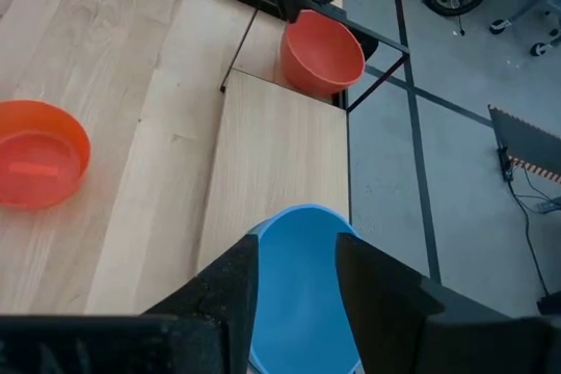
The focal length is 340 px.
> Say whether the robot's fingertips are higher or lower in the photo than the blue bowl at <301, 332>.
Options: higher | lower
higher
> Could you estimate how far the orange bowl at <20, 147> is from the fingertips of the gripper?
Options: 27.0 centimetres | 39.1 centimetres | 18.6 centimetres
39.1 centimetres
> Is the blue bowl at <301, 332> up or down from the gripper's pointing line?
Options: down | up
down
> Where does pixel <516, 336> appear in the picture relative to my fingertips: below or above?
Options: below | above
below
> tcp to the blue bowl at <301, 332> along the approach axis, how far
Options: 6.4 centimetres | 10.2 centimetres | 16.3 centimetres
16.3 centimetres
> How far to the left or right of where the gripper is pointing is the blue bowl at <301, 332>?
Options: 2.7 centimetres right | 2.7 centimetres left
2.7 centimetres right
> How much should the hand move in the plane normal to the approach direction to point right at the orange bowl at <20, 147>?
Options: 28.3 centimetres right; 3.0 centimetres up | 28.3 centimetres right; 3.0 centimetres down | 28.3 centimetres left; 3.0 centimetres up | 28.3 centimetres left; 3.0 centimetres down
28.3 centimetres left; 3.0 centimetres down
